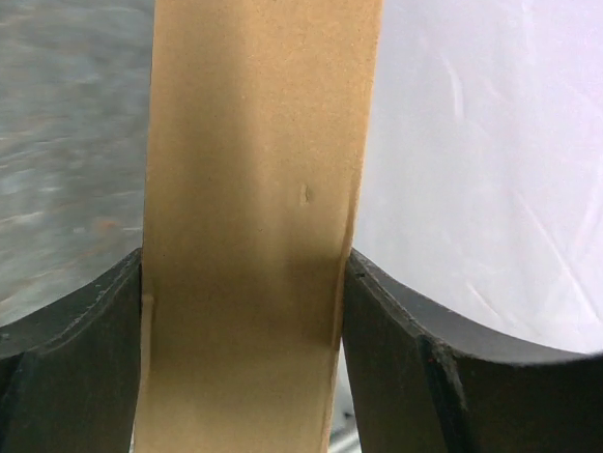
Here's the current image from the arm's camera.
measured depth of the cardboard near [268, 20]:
11.2 cm.
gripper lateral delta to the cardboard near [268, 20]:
Right: 0.6 cm.
